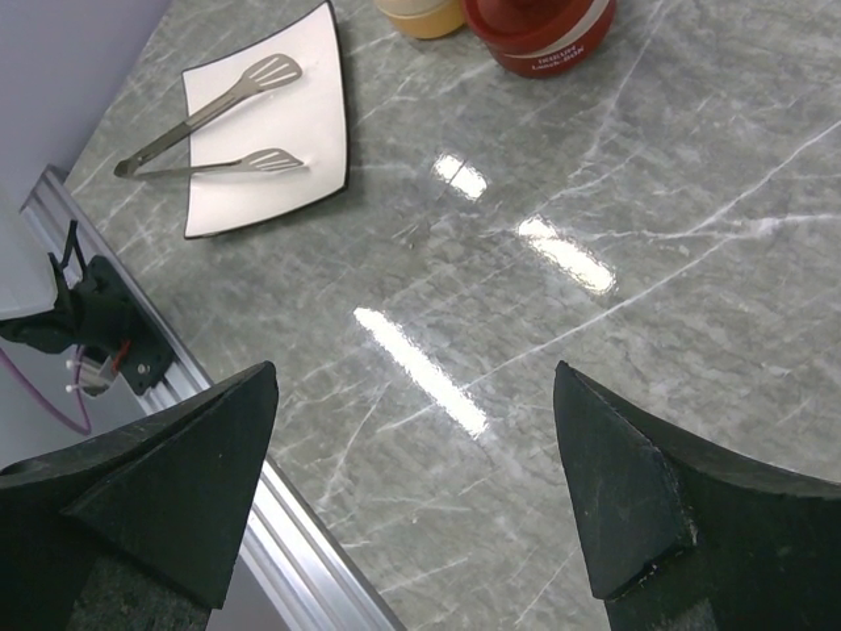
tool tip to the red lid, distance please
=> 35.1 cm.
